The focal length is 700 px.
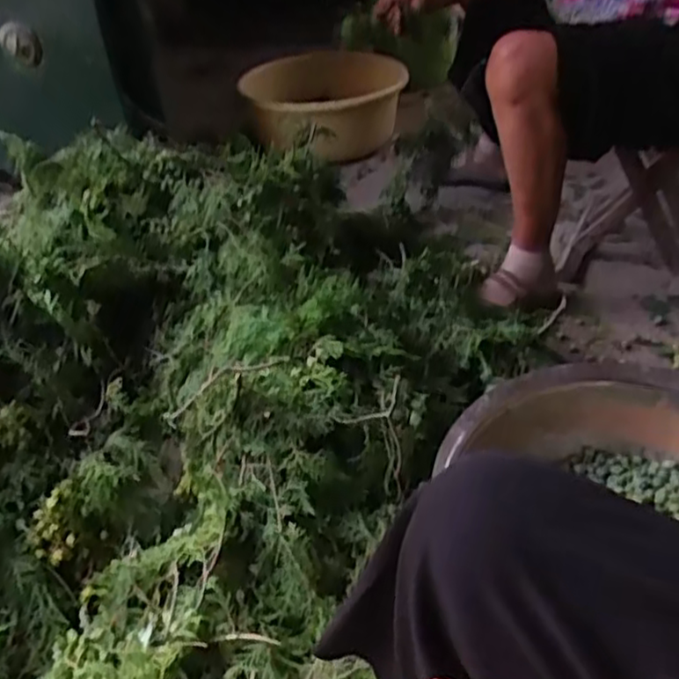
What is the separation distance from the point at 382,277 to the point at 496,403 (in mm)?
299

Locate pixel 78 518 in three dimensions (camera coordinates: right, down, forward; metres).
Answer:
(-0.307, 0.210, 0.825)

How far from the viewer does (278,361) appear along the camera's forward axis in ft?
2.810

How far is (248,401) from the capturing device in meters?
0.804

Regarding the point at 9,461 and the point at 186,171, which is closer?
the point at 9,461

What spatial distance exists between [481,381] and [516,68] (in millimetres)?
435

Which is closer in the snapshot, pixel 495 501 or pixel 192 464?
pixel 495 501

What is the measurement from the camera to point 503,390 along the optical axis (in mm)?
873

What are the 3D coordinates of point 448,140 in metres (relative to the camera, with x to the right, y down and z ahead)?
(0.223, -0.408, 1.440)

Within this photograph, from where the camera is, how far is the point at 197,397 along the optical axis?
0.865 metres

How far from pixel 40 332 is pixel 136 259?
0.176 metres

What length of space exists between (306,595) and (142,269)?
0.570 metres

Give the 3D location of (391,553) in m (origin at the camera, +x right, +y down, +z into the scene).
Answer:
(0.037, 0.151, 0.494)

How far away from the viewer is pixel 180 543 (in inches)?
31.64

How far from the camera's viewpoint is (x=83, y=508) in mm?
836

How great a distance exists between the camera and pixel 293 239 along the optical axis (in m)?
1.101

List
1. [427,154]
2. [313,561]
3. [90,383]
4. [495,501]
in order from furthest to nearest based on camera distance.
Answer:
1. [427,154]
2. [90,383]
3. [313,561]
4. [495,501]

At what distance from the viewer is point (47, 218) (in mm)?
1101

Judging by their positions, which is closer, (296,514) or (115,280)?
(296,514)

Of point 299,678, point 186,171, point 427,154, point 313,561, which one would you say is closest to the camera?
point 299,678

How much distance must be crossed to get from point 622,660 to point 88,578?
0.644 m

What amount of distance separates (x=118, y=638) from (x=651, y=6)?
1.141 meters

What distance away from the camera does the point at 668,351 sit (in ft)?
3.720
